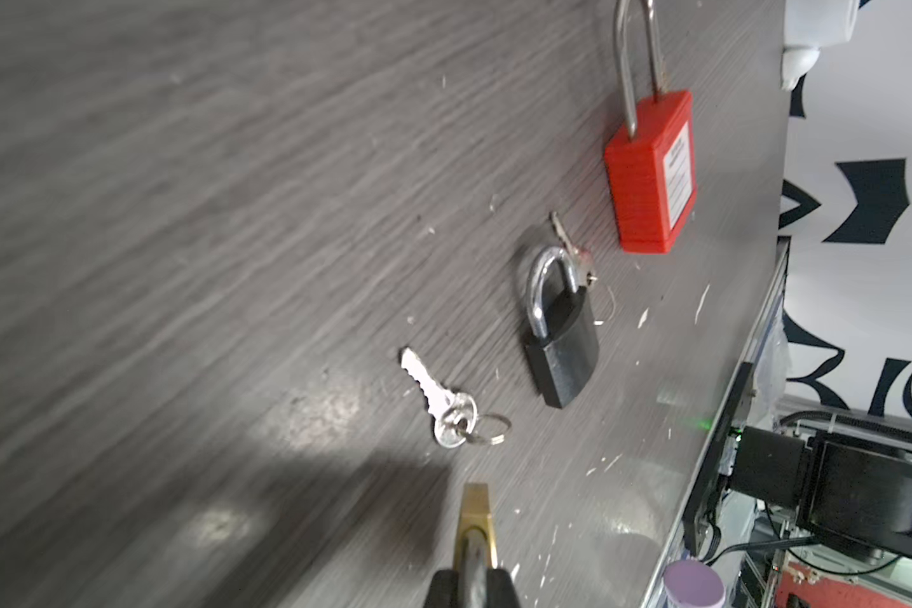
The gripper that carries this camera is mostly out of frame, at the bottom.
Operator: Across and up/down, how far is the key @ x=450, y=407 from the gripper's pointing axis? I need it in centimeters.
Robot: The alignment correction needed for the key @ x=450, y=407 in the end effector's frame is 0.3 centimeters left and 2.2 centimeters up.
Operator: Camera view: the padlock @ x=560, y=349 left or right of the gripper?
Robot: Confirmed: right.
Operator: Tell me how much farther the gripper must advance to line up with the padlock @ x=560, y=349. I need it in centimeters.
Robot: It's 6.3 centimeters.
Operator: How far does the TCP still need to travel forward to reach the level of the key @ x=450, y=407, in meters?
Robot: That'd be 0.039 meters.
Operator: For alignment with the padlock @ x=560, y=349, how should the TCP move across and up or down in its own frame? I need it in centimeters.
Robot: Move the gripper 3.2 centimeters right and 2.7 centimeters up.
